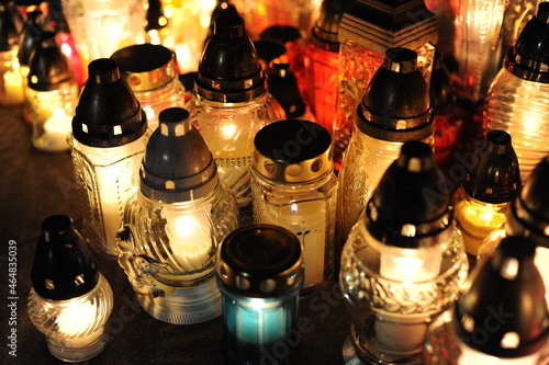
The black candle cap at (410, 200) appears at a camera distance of 94.3 cm.
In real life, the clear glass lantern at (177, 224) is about 21.5 cm long.
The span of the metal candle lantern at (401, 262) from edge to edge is 11.2 cm.
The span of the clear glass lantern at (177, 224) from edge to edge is 11.2 cm.
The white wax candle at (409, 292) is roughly 4.7 cm across.
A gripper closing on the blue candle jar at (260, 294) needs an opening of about 7.1 cm.
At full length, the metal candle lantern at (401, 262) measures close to 20.3 cm.
